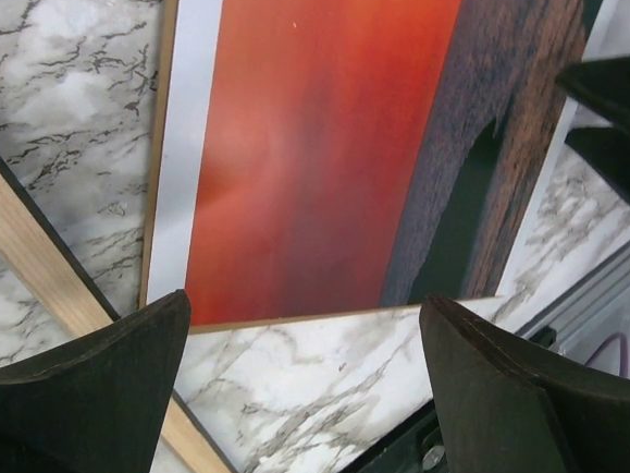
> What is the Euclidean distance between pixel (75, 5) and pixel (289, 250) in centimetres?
13.9 cm
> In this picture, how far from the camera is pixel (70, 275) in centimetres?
16.1 cm
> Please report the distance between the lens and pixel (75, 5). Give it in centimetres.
15.1 cm
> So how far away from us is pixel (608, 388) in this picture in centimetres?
6.5 cm
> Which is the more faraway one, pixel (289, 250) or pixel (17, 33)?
Pixel (289, 250)
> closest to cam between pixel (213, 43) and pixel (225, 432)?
Pixel (213, 43)
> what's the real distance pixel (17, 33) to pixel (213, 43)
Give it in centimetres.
6.7 cm
